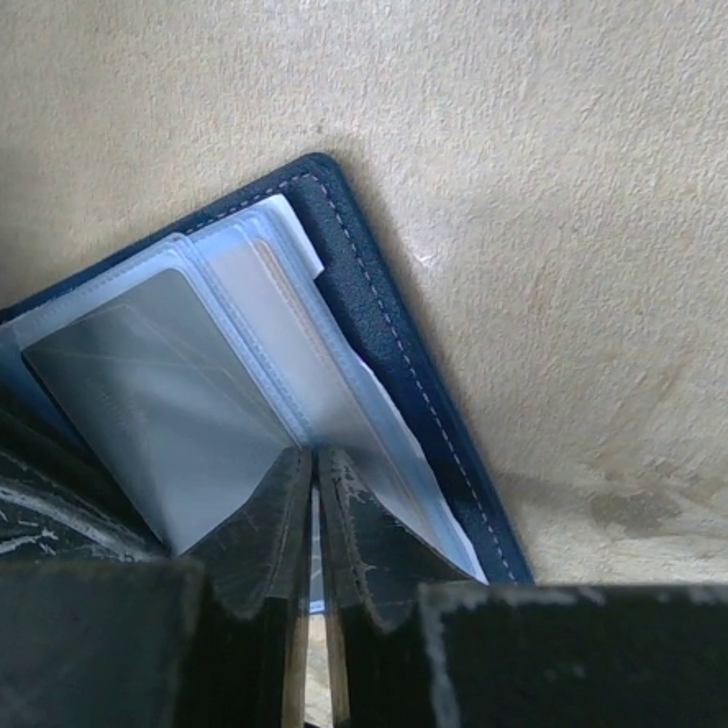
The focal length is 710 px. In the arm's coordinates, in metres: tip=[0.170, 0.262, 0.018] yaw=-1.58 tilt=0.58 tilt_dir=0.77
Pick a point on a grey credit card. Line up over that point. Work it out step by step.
Grey credit card: at (146, 379)
Spot straight below the gripper: (341, 441)
Error right in the image ≈ -0.043 m
Error up in the image ≈ 0.012 m
Image right, in the arm's axes = (cos(yaw), sin(yaw)) = (cos(-1.58), sin(-1.58)) = (-0.009, -1.000)
Image up, in the arm's axes = (-sin(yaw), cos(yaw)) = (1.000, -0.009)
Move = error right · image right + error up · image up = -0.043 · (-0.009, -1.000) + 0.012 · (1.000, -0.009) = (0.012, 0.043) m
Goal = tip + move = (0.170, 0.262) + (0.012, 0.043) = (0.182, 0.305) m
Distance to move = √(0.012² + 0.043²) = 0.045 m
Lined up to begin with (within 0.02 m)? 0.045 ≥ 0.02, so no
